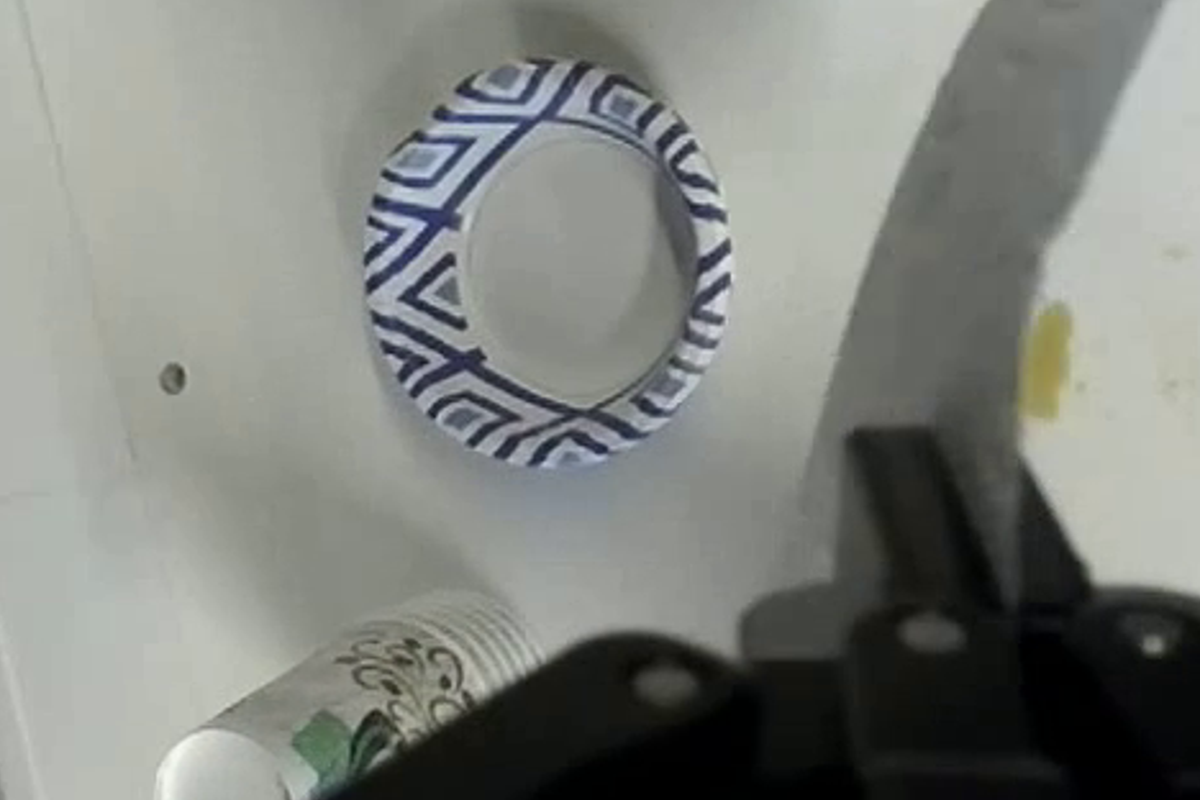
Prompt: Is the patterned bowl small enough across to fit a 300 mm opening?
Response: Yes

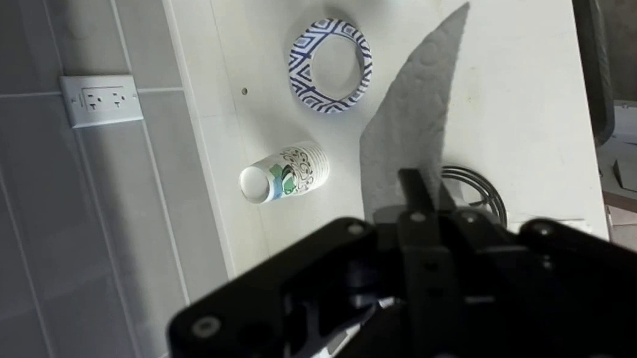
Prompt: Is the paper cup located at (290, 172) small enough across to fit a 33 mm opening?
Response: No

